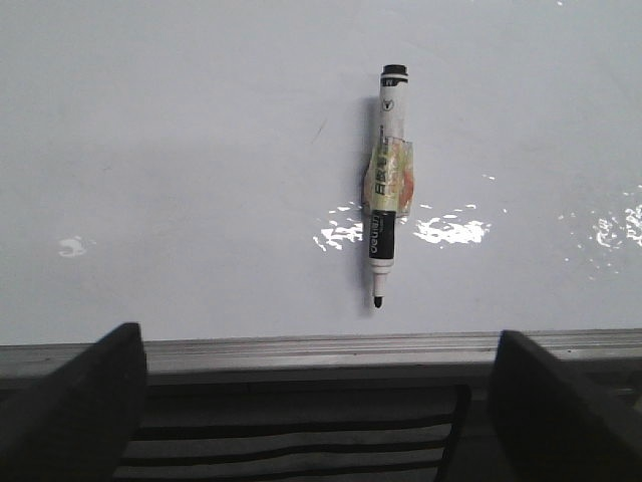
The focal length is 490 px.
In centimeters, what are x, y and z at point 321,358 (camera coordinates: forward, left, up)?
(29.6, 0.0, -8.2)

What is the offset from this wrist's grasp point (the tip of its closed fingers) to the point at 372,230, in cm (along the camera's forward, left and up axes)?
(16.2, -2.9, 2.8)

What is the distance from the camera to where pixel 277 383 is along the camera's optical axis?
0.30 m

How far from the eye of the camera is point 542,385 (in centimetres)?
9.1

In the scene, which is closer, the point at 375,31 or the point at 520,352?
the point at 520,352

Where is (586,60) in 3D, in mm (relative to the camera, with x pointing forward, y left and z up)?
(306, -162, 98)

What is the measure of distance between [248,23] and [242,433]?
0.32 metres

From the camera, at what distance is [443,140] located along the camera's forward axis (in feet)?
0.99

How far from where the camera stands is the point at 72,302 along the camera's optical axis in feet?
0.94

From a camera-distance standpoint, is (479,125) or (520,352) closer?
(520,352)

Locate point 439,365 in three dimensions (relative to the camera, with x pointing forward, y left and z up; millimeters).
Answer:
(303, -72, -88)

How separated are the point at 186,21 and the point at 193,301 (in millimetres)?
163

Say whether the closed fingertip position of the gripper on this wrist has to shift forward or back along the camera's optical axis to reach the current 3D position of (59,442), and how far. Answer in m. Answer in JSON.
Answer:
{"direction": "back", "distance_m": 0.039}

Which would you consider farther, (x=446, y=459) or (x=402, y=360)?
(x=446, y=459)

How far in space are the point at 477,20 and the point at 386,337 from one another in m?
0.20

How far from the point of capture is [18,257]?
284mm

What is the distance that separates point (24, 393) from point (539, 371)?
0.293 ft

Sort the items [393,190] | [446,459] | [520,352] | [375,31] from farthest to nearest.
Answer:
[446,459] > [375,31] > [393,190] > [520,352]

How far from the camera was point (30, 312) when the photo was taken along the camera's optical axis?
28.6cm

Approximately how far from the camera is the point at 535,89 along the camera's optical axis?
0.30m

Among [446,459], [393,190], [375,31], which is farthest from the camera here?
[446,459]

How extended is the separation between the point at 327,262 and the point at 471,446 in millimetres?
293

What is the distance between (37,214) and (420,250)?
22.4cm

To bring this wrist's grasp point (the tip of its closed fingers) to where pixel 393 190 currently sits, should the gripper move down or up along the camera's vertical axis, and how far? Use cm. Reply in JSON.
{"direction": "up", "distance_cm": 5.0}

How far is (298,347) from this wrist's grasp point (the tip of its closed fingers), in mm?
186

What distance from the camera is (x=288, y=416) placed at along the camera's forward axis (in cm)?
40.3

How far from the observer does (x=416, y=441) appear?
0.44m
